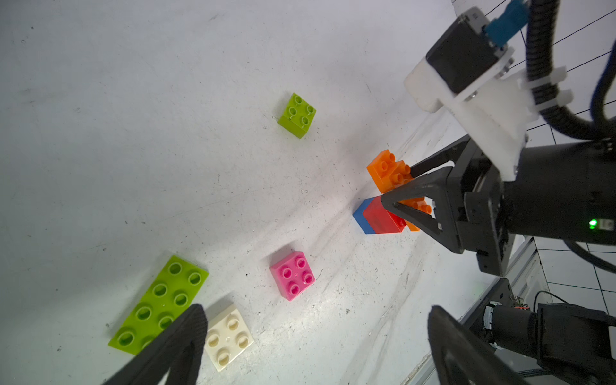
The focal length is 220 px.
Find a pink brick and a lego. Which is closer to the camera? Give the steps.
Pink brick: pixel (292, 271), depth ≈ 20.3 cm
Lego: pixel (170, 294), depth ≈ 16.3 cm
Compare the depths: 16.3 < 20.3
Answer: lego
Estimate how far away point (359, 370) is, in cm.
24.5
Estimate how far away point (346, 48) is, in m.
0.31
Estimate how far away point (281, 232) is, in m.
0.22
